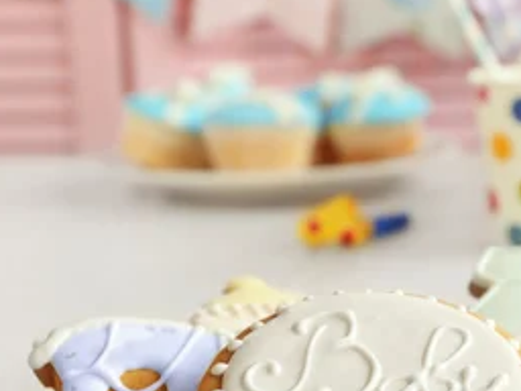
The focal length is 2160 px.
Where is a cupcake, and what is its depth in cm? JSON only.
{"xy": [263, 131], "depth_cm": 114.6}
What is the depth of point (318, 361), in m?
0.625
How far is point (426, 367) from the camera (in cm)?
62.5
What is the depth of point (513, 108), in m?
0.982
